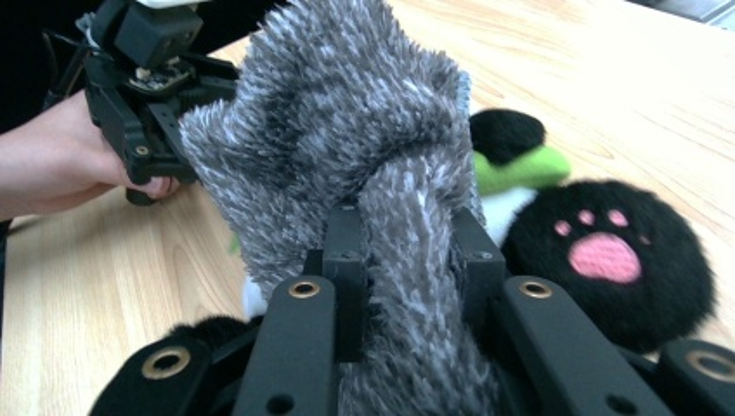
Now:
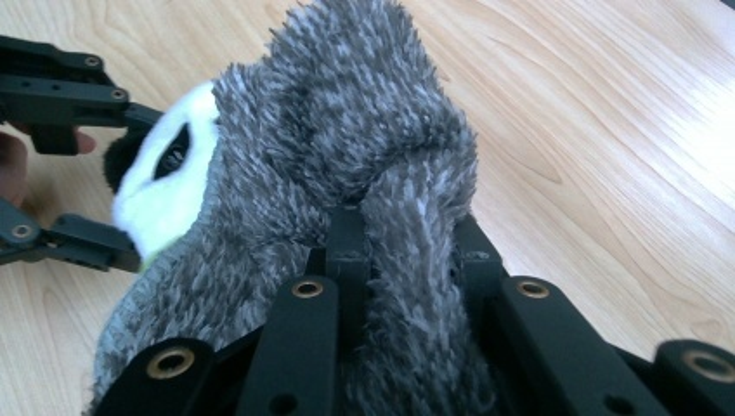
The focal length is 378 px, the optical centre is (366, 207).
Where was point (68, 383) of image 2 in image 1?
[184, 313]
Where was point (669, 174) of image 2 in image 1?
[720, 147]
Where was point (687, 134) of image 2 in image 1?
[730, 118]
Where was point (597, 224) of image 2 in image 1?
[654, 186]
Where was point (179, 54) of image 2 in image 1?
hidden
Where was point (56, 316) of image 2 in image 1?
[181, 264]
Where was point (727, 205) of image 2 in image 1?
out of view
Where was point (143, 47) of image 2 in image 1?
hidden
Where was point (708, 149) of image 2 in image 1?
out of view
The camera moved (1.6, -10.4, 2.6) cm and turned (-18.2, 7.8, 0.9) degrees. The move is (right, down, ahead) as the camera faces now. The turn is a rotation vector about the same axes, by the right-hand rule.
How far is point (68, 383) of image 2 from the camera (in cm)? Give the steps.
Same point in image 1: (184, 313)
Lens distortion: small
Without the rotation = (184, 313) rotated by (18.2, -7.8, -0.9) degrees = (125, 197)
Disparity in y = 197 − 383 = -186 px
Pixels from centre = 197 − 207 = -10 px
Depth = (focal length × move down − pixels from centre × move ahead) ÷ disparity = (378 × (-10.4) − (-10) × 2.6) ÷ (-186) = (-3931.2 − (-26)) ÷ (-186) = -3905.2 ÷ (-186) = 21.0 cm
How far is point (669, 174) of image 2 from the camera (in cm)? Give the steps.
Same point in image 1: (720, 147)
Lens distortion: small
Without the rotation = (720, 147) rotated by (18.2, -7.8, -0.9) degrees = (662, 22)
Disparity in y = 22 − 174 = -152 px
Pixels from centre = 22 − 207 = -185 px
Depth = (focal length × move down − pixels from centre × move ahead) ÷ disparity = (378 × (-10.4) − (-185) × 2.6) ÷ (-152) = (-3931.2 − (-481)) ÷ (-152) = -3450.2 ÷ (-152) = 22.7 cm
